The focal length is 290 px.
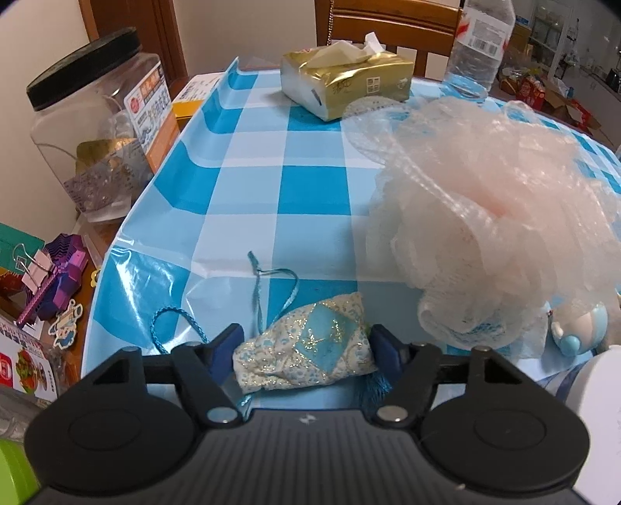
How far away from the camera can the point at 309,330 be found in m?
0.13

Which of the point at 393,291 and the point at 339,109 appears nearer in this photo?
the point at 393,291

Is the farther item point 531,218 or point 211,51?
point 211,51

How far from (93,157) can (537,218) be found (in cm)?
26.3

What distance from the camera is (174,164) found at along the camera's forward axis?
20.9 cm

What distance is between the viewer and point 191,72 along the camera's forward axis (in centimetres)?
156.7

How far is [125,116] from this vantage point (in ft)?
0.46

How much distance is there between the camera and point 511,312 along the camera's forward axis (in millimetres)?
109

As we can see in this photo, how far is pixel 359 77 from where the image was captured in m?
0.26

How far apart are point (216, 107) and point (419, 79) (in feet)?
1.05

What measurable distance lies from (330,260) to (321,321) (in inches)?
2.55

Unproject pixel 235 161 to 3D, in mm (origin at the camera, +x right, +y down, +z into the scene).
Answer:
(-66, -93, 250)

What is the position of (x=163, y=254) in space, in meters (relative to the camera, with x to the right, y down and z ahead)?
(-0.097, -0.005, 0.177)

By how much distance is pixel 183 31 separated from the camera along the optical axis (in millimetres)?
1289

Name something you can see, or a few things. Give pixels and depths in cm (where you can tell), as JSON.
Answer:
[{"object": "pink mesh bath pouf", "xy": [493, 218]}, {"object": "water bottle", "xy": [481, 43]}, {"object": "gold tissue pack", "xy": [346, 82], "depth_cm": 25.4}, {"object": "black-lidded clear jar", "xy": [97, 117]}, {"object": "small blue-and-white sachet pouch", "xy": [307, 350], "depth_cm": 13.0}, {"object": "small blue toy", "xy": [582, 330]}]

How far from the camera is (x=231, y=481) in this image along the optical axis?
4.0cm

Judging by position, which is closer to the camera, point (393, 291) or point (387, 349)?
point (387, 349)

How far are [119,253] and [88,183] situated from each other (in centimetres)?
8.5
